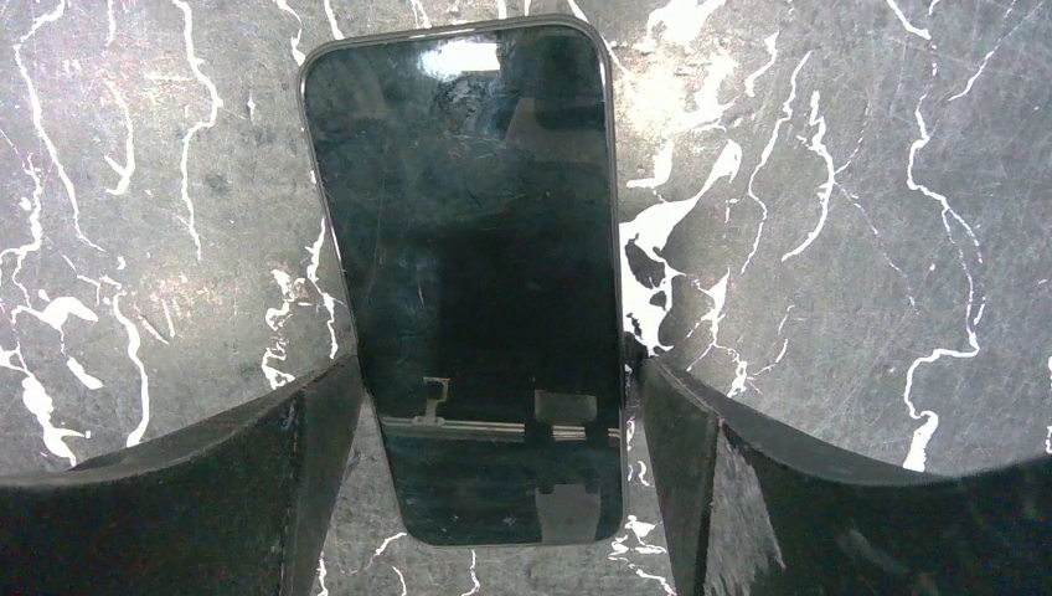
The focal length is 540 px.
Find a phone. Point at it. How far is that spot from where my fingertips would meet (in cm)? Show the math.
Where the fingertips would meet: pixel (498, 367), depth ≈ 14.9 cm
Phone: pixel (458, 121), depth ≈ 12.5 cm
Ahead = object depth - fingertip depth = 12.5 - 14.9 = -2.4 cm
Right of the fingertips ≈ -0.8 cm
Down from the fingertips ≈ -6.0 cm
Distance = sqrt(ahead^2 + right^2 + down^2) = sqrt((-2.4)^2 + (-0.8)^2 + (-6.0)^2) = 6.5 cm
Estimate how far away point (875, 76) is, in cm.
12.3
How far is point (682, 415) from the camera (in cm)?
10.8
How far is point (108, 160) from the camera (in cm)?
13.7
